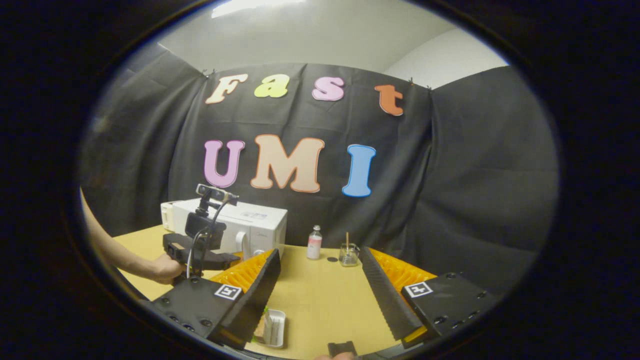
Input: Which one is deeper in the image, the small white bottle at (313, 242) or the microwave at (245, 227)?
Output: The small white bottle
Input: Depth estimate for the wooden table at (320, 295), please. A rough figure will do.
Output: 42 cm
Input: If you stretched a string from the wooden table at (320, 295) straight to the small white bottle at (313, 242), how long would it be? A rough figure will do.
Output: 30 cm
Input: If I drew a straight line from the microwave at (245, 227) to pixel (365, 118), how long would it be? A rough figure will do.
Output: 84 cm
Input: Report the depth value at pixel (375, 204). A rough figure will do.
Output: 83 cm
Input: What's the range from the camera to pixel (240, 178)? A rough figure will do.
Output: 79 cm
